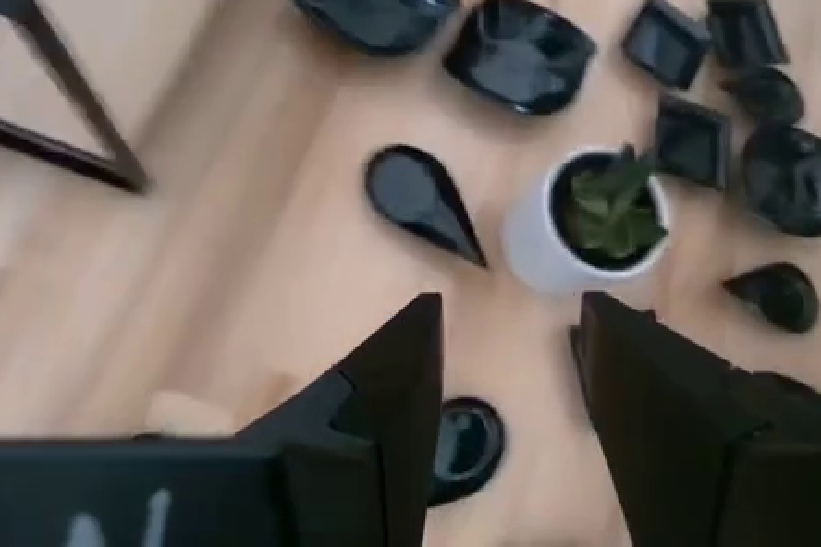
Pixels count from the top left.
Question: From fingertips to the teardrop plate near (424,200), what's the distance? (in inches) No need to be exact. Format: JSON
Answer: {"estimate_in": 10}

